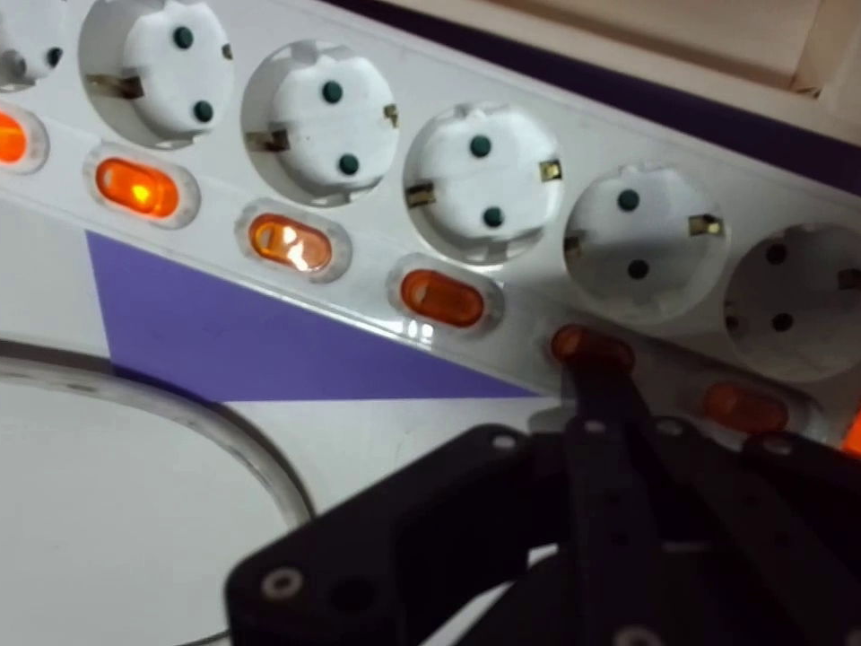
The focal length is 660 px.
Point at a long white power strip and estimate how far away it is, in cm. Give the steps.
Pixel: (700, 263)
Edges: (420, 347), (517, 74)
Apparent span = sqrt((517 - 420)**2 + (347 - 74)**2) = 290 px
Real span ~ 7.2 cm
Depth = focal length * real span / apparent span = 660 * 7.2 / 290 = 16.4 cm
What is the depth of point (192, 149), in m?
0.17
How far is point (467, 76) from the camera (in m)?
0.15
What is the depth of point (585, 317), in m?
0.17
